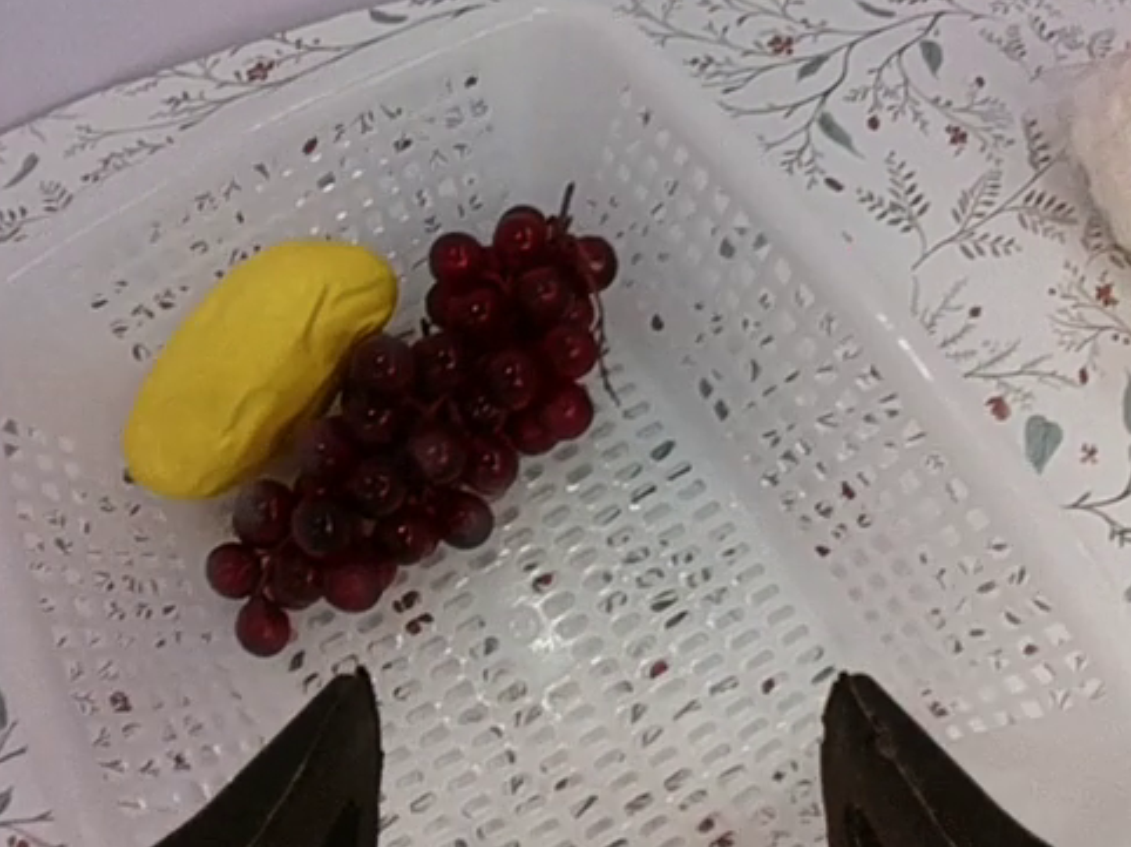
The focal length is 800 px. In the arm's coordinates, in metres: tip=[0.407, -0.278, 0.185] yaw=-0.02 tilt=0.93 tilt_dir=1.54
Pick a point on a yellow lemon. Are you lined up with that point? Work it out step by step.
Yellow lemon: at (245, 369)
Spot straight below the gripper: (592, 706)
Error right in the picture ≈ -0.115 m
Error up in the picture ≈ 0.099 m
Picture right, in the arm's axes = (cos(yaw), sin(yaw)) = (cos(-0.02), sin(-0.02)) = (1.000, -0.020)
Picture up, in the arm's axes = (-sin(yaw), cos(yaw)) = (0.020, 1.000)
Move = error right × picture right + error up × picture up = -0.115 × (1.000, -0.020) + 0.099 × (0.020, 1.000) = (-0.113, 0.101) m
New position = tip + move = (0.407, -0.278) + (-0.113, 0.101) = (0.294, -0.177) m
Distance to move = √((-0.113)² + 0.101²) = 0.152 m
Lined up (within 0.02 m)? 0.152 ≥ 0.02, so no
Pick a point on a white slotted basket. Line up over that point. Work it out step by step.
White slotted basket: at (787, 515)
Spot straight below the gripper: (592, 706)
Error right in the picture ≈ 0.070 m
Error up in the picture ≈ 0.066 m
Picture right, in the arm's axes = (cos(yaw), sin(yaw)) = (cos(-0.02), sin(-0.02)) = (1.000, -0.020)
Picture up, in the arm's axes = (-sin(yaw), cos(yaw)) = (0.020, 1.000)
Move = error right × picture right + error up × picture up = 0.070 × (1.000, -0.020) + 0.066 × (0.020, 1.000) = (0.071, 0.065) m
New position = tip + move = (0.407, -0.278) + (0.071, 0.065) = (0.478, -0.213) m
Distance to move = √(0.071² + 0.065²) = 0.096 m
Already lined up (within 0.02 m)? 0.096 ≥ 0.02, so no
